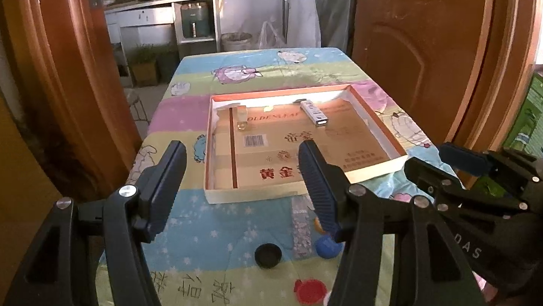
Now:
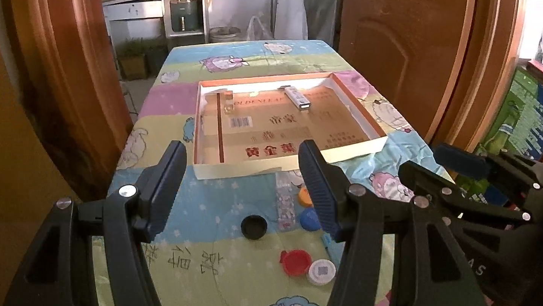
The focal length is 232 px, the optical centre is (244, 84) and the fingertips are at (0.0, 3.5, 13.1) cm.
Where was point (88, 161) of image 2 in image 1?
[93, 182]
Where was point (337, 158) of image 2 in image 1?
[356, 179]
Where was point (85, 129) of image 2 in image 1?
[89, 149]
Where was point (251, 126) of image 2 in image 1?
[266, 145]
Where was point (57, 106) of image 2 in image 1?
[58, 125]
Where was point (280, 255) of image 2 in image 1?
[295, 284]
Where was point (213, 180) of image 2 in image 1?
[226, 205]
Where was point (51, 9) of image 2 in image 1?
[47, 22]
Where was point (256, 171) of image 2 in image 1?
[271, 195]
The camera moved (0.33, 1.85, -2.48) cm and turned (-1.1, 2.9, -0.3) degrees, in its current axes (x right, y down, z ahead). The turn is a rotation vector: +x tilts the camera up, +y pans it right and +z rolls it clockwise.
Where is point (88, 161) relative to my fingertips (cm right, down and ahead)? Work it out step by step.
Same point in image 1: (93, 182)
Lens distortion: too large to triangulate
Depth by eye ≈ 25.9 cm
Right of the camera ≈ -21.9 cm
Down from the camera ≈ 10.8 cm
From the fingertips = (right, down, depth) − fingertips = (-21.9, 10.8, 25.9) − (0.0, 3.5, 13.1) = (-21.9, 7.3, 12.8) cm
Would closing now pinch that exact spot? no
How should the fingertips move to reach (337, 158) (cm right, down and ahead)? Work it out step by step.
Same point in image 1: (356, 179)
Lens distortion: too large to triangulate
Depth by eye ≈ 31.2 cm
Right of the camera ≈ 13.9 cm
Down from the camera ≈ 11.0 cm
From the fingertips = (right, down, depth) − fingertips = (13.9, 11.0, 31.2) − (0.0, 3.5, 13.1) = (13.9, 7.5, 18.1) cm
Would closing now pinch that exact spot? no
